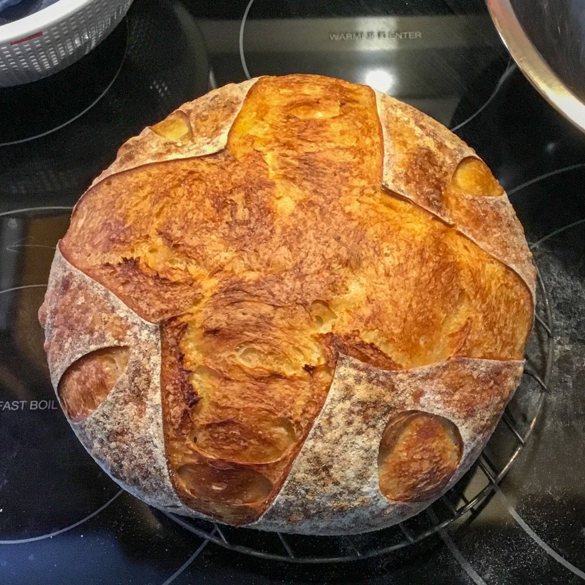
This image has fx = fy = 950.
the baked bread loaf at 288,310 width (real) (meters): 0.241
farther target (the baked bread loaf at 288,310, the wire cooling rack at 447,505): wire cooling rack
